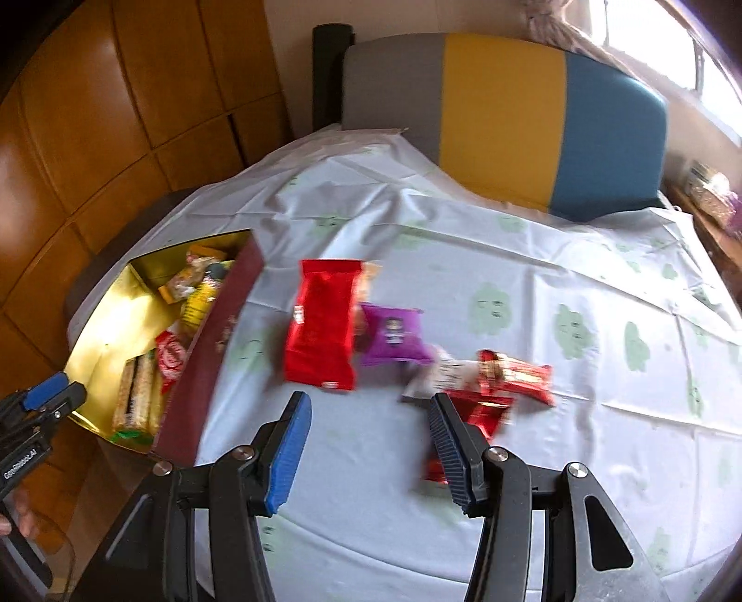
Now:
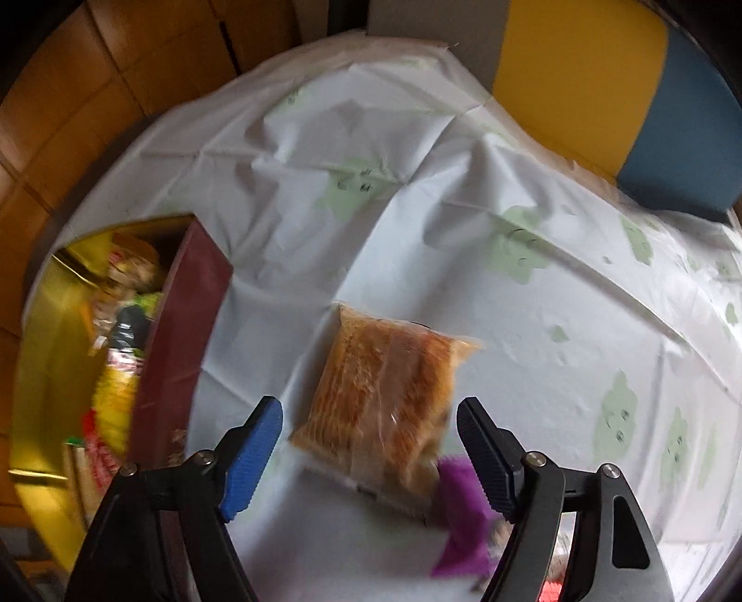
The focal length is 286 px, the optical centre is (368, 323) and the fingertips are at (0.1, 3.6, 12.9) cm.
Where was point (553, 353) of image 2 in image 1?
[432, 275]
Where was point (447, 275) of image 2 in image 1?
[371, 254]
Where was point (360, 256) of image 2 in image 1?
[326, 252]
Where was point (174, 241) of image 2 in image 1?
[236, 247]
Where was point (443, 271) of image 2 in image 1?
[369, 253]
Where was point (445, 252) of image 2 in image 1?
[371, 245]
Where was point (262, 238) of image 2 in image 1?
[281, 249]
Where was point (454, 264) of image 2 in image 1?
[375, 249]
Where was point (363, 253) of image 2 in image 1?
[327, 250]
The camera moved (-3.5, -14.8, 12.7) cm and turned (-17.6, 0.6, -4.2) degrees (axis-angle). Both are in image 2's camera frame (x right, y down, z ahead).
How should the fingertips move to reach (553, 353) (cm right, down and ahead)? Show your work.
Match in image 1: (432, 275)
Lens distortion: noticeable, but triangulation still works here
Corrected for the turn = (432, 275) rotated by (17.6, -0.6, 4.2) degrees = (443, 182)
Disparity in y = 182 - 353 = -171 px
Pixels from centre = 182 - 323 = -141 px
Depth = (focal length * move down - pixels from centre * move ahead) / disparity = (286 * (-14.8) - (-141) * 12.7) / (-171) = (-4232.8 - (-1790.7)) / (-171) = -2442.1 / (-171) = 14.3 cm
Right of the camera ≈ 11.0 cm
Down from the camera ≈ 1.8 cm
Offset = (right, down, depth) - fingertips = (11.0, 1.8, 14.3) - (0.1, 3.6, 12.9) = (10.9, -1.8, 1.4) cm
Between the fingers? no
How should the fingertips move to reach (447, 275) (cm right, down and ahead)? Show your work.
Match in image 1: (371, 254)
Lens distortion: small
Corrected for the turn = (371, 254) rotated by (17.6, -0.6, 4.2) degrees = (377, 151)
Disparity in y = 151 - 275 = -124 px
Pixels from centre = 151 - 323 = -172 px
Depth = (focal length * move down - pixels from centre * move ahead) / disparity = (286 * (-14.8) - (-172) * 12.7) / (-124) = (-4232.8 - (-2184.4)) / (-124) = -2048.4 / (-124) = 16.5 cm
Right of the camera ≈ 4.7 cm
Down from the camera ≈ -2.9 cm
Offset = (right, down, depth) - fingertips = (4.7, -2.9, 16.5) - (0.1, 3.6, 12.9) = (4.6, -6.5, 3.6) cm
Between the fingers? no
